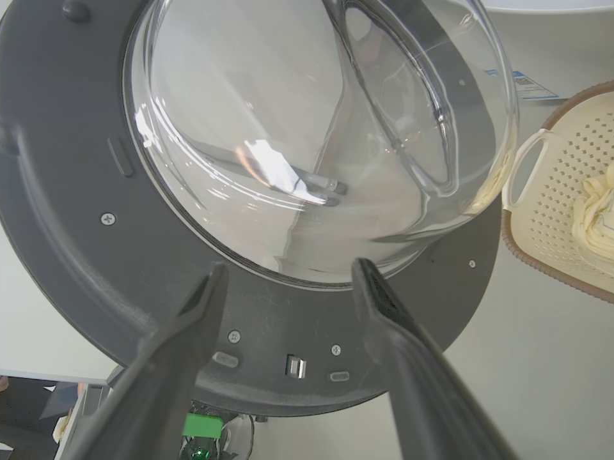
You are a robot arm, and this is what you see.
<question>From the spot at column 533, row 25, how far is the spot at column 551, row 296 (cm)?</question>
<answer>My estimate is 38.7 cm.</answer>
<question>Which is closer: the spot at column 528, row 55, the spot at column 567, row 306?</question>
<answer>That's the spot at column 528, row 55.</answer>
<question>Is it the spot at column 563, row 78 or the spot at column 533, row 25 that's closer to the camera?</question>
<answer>The spot at column 533, row 25, I think.</answer>
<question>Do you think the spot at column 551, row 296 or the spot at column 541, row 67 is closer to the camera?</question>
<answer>That would be the spot at column 541, row 67.</answer>
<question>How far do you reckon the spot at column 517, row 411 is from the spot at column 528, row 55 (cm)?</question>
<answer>About 50.6 cm.</answer>
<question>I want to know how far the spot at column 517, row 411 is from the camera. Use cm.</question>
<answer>49.0 cm or so.</answer>
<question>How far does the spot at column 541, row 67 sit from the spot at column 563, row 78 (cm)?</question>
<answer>I'd say 3.4 cm.</answer>
